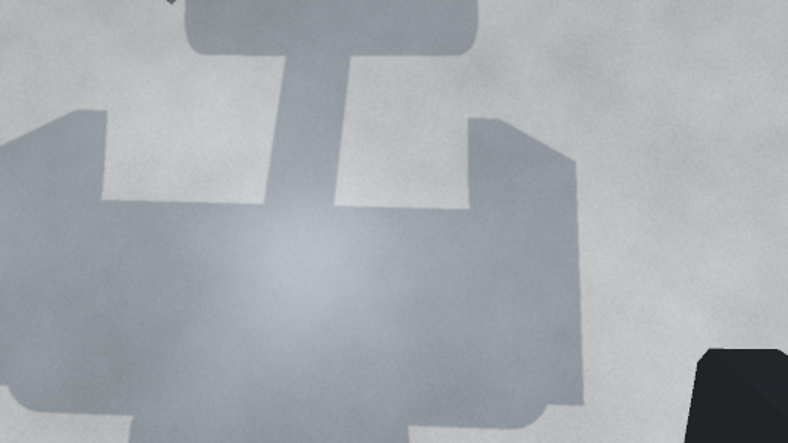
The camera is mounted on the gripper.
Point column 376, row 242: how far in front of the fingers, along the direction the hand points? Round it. 15 centimetres
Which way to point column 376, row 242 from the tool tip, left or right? Right
